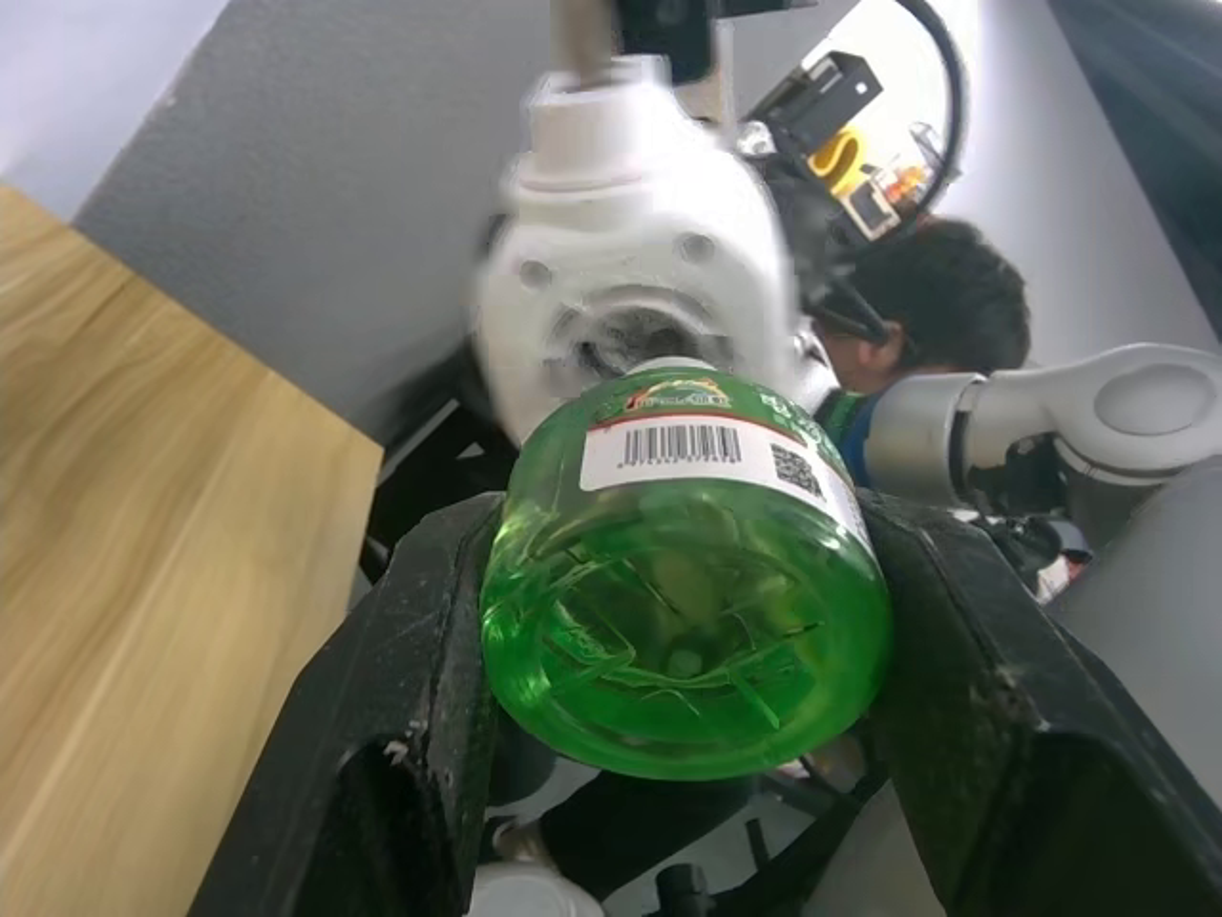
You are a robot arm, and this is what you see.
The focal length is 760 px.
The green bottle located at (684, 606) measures 39 mm across.
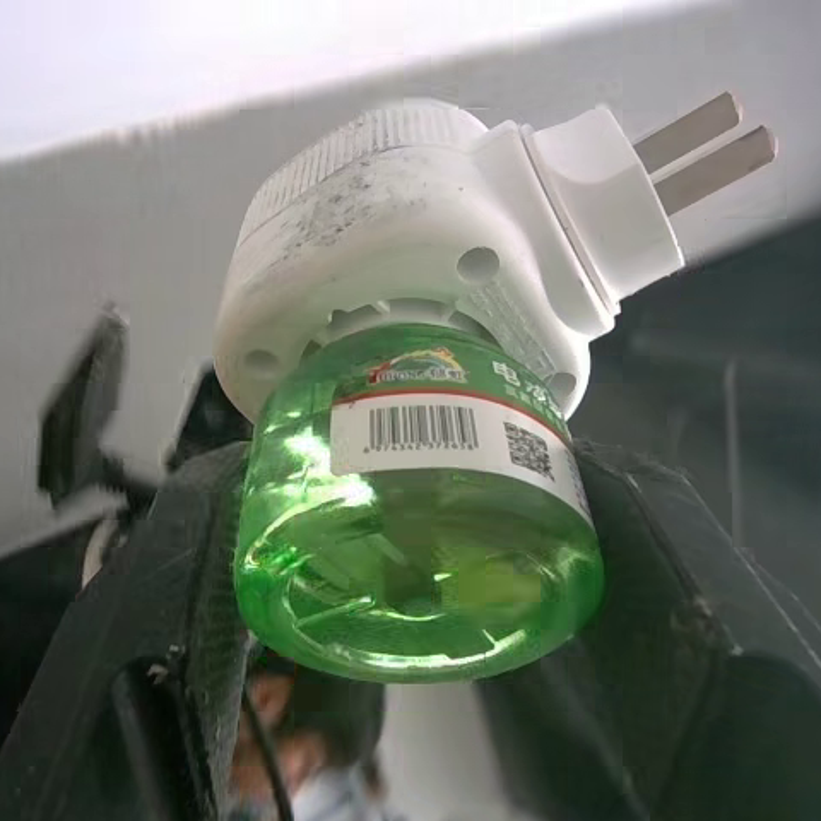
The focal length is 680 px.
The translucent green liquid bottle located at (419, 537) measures 37 mm across.
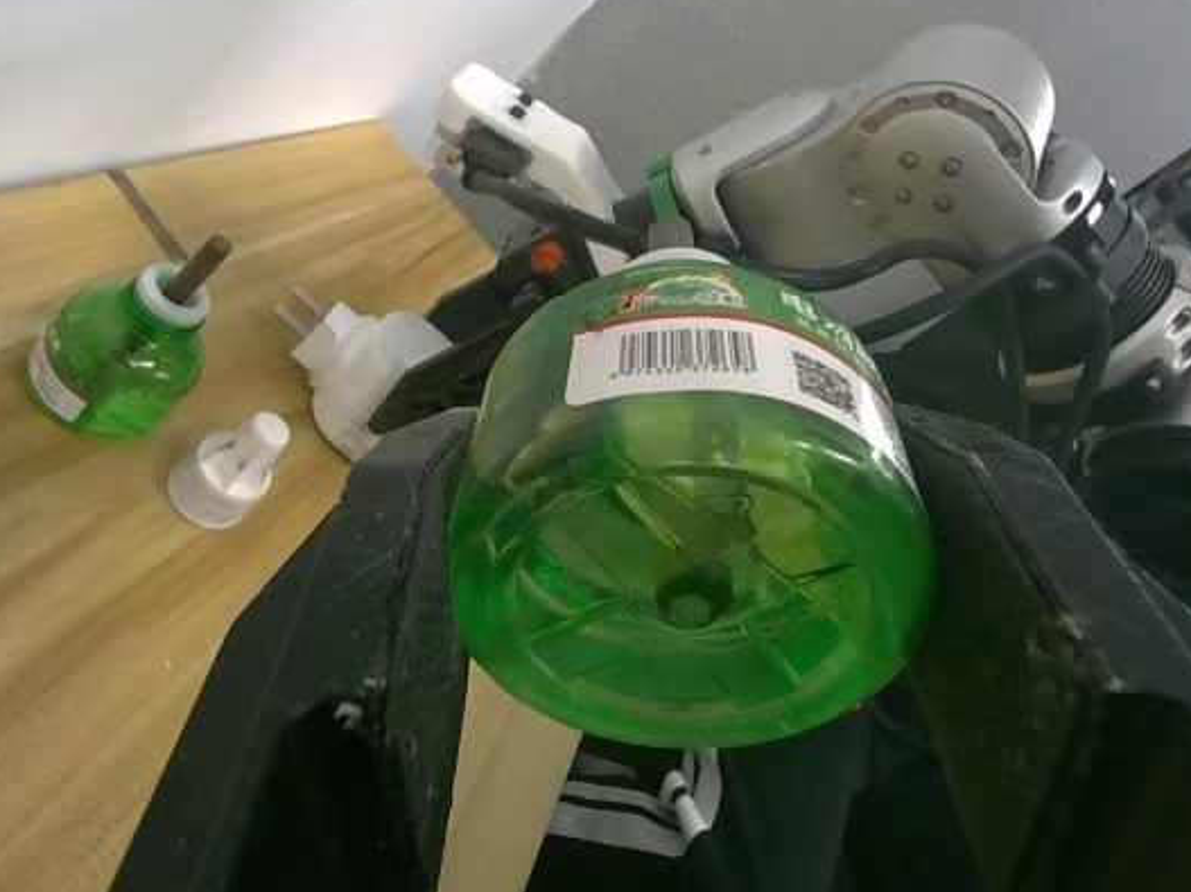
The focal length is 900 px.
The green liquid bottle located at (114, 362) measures 43 mm across.
